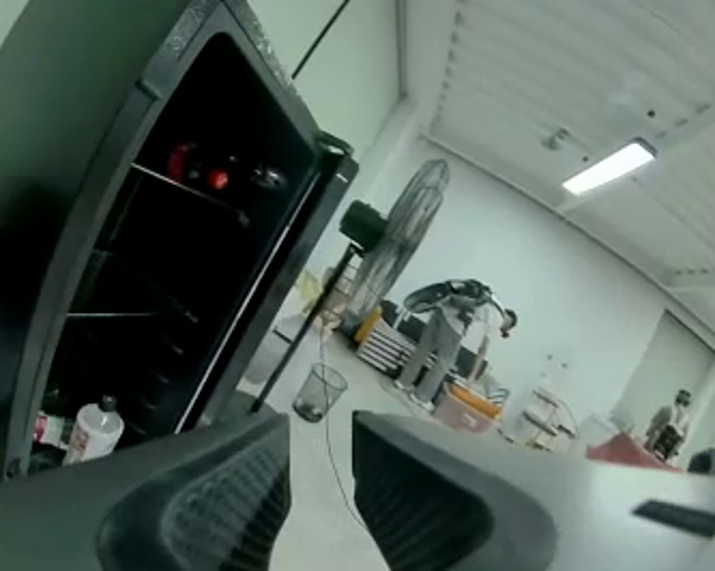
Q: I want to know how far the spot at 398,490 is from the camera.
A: approx. 0.08 meters
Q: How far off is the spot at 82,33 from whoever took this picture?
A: approx. 0.17 meters
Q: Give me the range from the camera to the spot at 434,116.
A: approx. 3.62 meters
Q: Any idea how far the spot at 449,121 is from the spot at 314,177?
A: approx. 3.70 meters
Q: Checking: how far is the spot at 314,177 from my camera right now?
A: approx. 0.51 meters
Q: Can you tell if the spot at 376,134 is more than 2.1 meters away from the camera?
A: yep
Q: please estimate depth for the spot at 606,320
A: approx. 3.66 meters
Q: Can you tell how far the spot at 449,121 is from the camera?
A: approx. 3.54 meters
